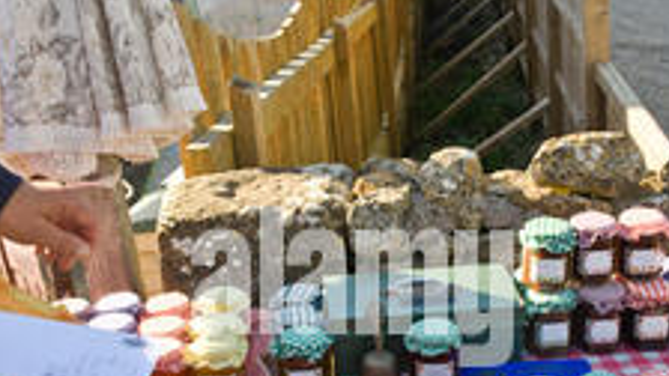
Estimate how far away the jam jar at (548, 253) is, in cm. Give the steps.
Edge pixels: (546, 216), (546, 289)
Physical size ≈ 19.0 cm
Size in pixels = 289 - 216 = 73 px
Focal length ≈ 940 px
Distance = focal length × physical size / size in pixels = 940 × 19.0 / 73 = 244.7 cm
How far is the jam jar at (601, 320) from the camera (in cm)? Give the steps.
Edge pixels: (604, 280), (604, 352)
Physical size ≈ 18.8 cm
Size in pixels = 352 - 280 = 72 px
Distance = focal length × physical size / size in pixels = 940 × 18.8 / 72 = 245.4 cm
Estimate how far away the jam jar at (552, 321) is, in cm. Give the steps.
Edge pixels: (549, 290), (549, 356)
Physical size ≈ 17.3 cm
Size in pixels = 356 - 290 = 66 px
Distance = focal length × physical size / size in pixels = 940 × 17.3 / 66 = 246.4 cm
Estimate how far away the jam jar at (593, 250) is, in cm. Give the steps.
Edge pixels: (592, 210), (599, 281)
Physical size ≈ 18.8 cm
Size in pixels = √((599 - 592)² + (281 - 210)²) = 71 px
Distance = focal length × physical size / size in pixels = 940 × 18.8 / 71 = 248.9 cm
